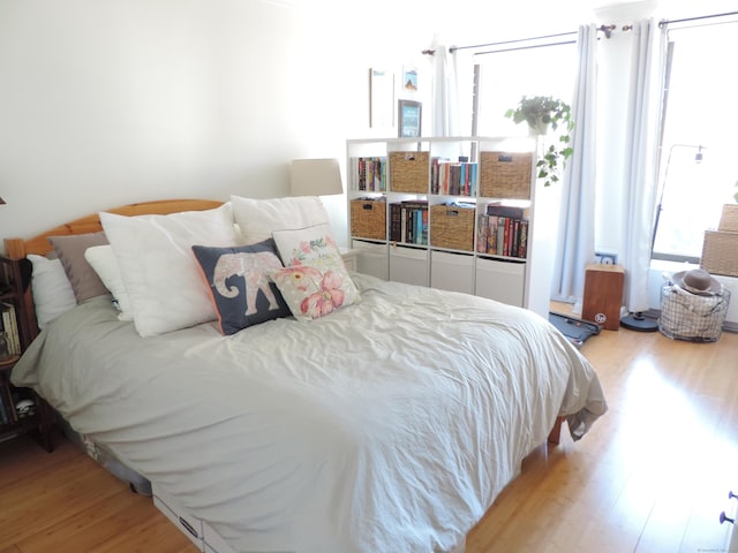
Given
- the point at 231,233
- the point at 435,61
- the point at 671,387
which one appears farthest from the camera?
the point at 435,61

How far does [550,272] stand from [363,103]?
1.89 meters

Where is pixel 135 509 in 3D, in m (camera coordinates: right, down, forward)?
(-0.86, 0.86, 1.94)

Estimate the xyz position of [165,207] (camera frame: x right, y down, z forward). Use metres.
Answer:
(-1.08, -0.36, 2.78)

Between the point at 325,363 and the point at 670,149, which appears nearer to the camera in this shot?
the point at 325,363

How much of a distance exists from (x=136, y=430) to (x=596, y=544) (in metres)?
1.56

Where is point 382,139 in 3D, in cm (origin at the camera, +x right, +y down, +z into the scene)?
(9, -89, 343)

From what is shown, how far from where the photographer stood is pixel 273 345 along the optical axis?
184cm

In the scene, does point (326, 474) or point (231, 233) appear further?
point (231, 233)

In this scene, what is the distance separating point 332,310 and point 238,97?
1668mm

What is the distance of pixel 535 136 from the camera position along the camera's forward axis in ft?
9.63

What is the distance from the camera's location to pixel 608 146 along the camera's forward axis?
4004mm

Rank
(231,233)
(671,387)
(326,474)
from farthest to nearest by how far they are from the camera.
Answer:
(671,387) > (231,233) > (326,474)

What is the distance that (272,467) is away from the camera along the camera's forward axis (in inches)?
52.1

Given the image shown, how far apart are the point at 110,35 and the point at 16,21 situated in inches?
15.8

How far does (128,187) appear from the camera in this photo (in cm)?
271

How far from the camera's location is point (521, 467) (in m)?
2.18

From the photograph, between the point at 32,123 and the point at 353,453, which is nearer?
the point at 353,453

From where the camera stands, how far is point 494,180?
308cm

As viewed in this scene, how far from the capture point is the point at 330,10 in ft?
11.9

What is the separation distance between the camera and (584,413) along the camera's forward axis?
2.27 meters

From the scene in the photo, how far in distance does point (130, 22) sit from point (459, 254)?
2.21 metres

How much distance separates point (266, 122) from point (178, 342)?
75.3 inches
